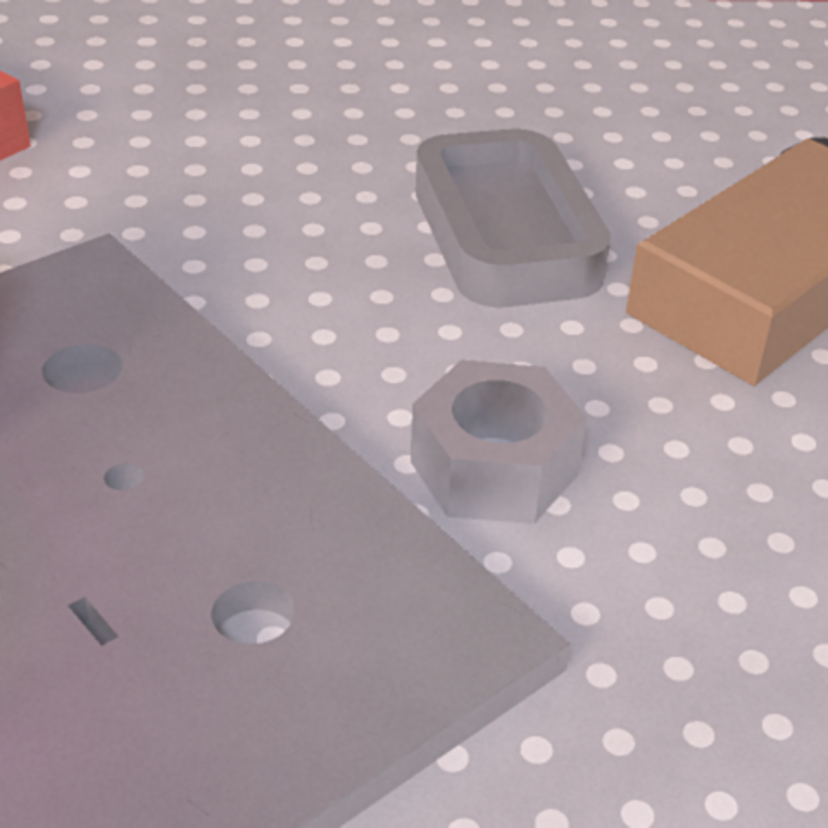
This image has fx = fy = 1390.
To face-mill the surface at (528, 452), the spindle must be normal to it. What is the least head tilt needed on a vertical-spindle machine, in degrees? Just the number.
0
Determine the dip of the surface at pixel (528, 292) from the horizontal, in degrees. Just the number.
90
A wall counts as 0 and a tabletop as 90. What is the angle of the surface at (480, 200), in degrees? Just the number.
90
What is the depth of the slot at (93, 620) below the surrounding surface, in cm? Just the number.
0.7
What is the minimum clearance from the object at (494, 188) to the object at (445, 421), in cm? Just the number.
5.1
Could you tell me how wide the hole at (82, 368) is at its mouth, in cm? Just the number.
2.0
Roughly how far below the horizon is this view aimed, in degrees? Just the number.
41
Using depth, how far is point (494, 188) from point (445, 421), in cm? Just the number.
13.2
